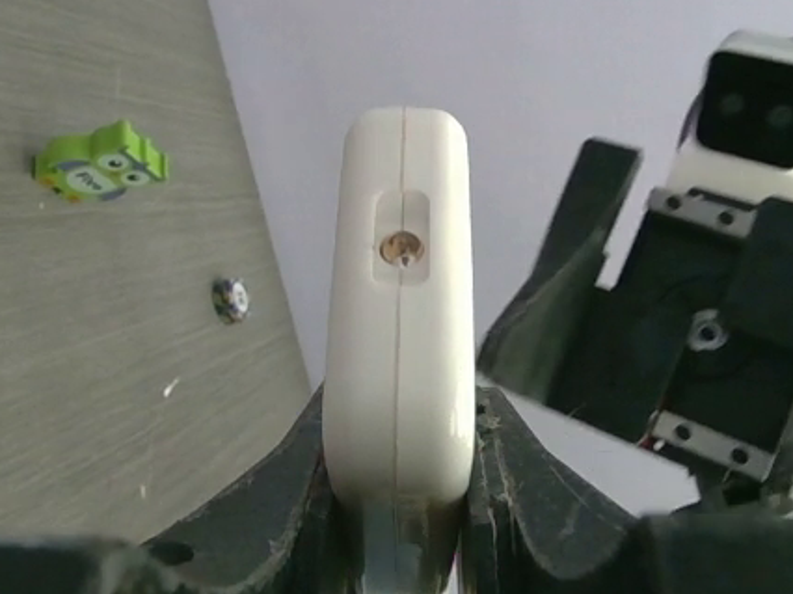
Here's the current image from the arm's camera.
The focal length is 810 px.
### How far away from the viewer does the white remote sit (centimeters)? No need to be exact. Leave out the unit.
10

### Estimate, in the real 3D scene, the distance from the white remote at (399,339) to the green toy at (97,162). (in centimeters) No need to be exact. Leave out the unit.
45

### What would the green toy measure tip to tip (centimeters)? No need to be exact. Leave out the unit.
8

